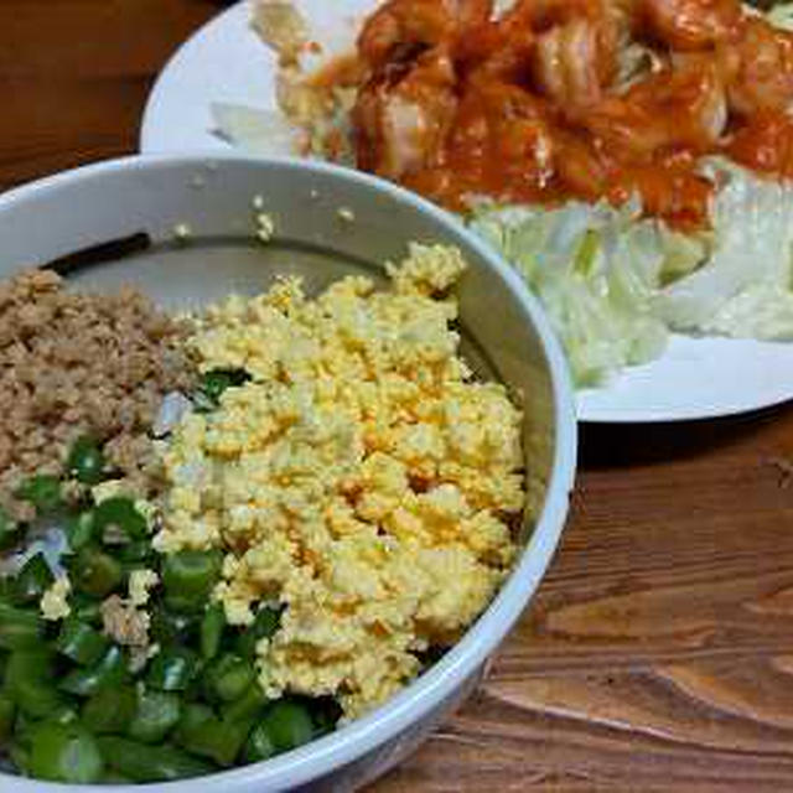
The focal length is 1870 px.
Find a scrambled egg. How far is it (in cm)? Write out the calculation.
Location: (348, 476)
Endpoints: (348, 279), (352, 714)
Span in the image = √((352 − 348)² + (714 − 279)²) = 435 px
Real span ≈ 9.1 cm
Distance = focal length × real span / span in the image = 1870 × 9.1 / 435 = 39.1 cm
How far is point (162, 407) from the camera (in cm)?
41.7
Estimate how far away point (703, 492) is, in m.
0.472
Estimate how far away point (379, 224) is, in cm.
43.5
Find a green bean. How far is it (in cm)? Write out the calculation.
Location: (151, 761)
Endpoints: (100, 750), (211, 772)
Span in the image = √((211 − 100)² + (772 − 750)²) = 113 px
Real span ≈ 2.2 cm
Distance = focal length × real span / span in the image = 1870 × 2.2 / 113 = 36.4 cm
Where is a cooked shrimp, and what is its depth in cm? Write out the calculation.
Location: (664, 112)
Endpoints: (592, 131), (724, 94)
Span in the image = √((724 − 592)² + (131 − 94)²) = 137 px
Real span ≈ 3.9 cm
Distance = focal length × real span / span in the image = 1870 × 3.9 / 137 = 53.2 cm
